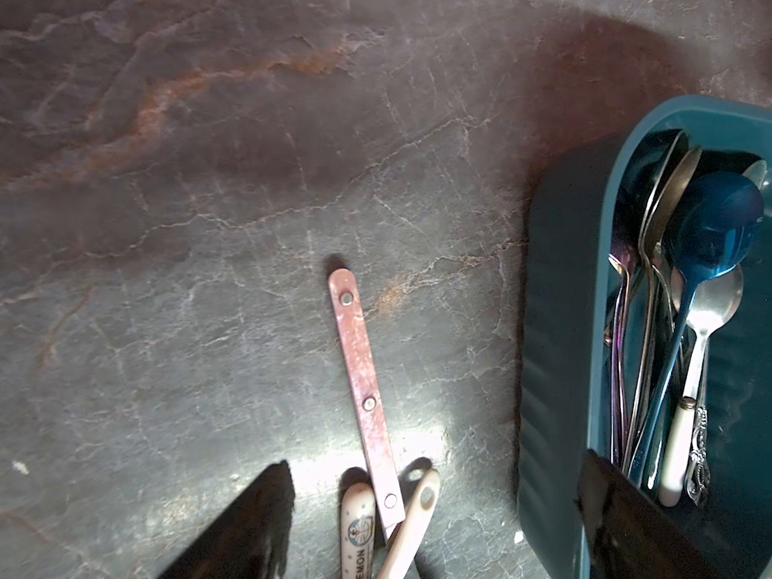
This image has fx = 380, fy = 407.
Question: How far is the dark teal storage box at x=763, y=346 from my fingertips? Reply in plain English.
Answer: Around 23.6 cm, I'd say.

Question: How much more forward travel do the fingers need to be level with the spoon at x=715, y=304? Reply in plain English.
Answer: That'd be 11.9 cm.

Question: For alignment with the spoon at x=715, y=304, what lateral step should the arm take? Reply in plain English.
Answer: I'd say 15.8 cm right.

